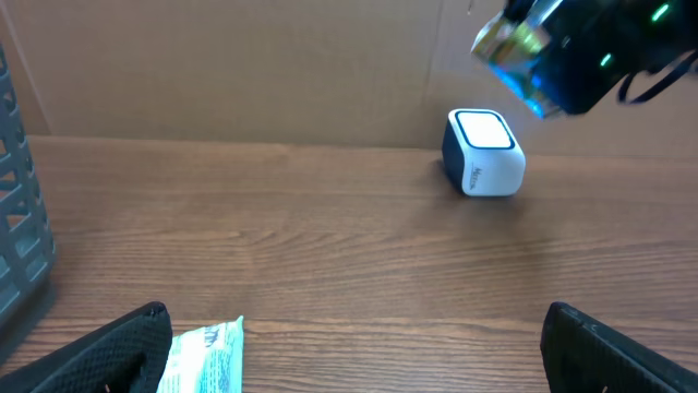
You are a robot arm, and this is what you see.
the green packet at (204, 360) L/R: left
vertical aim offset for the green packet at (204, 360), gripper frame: 124 millimetres down
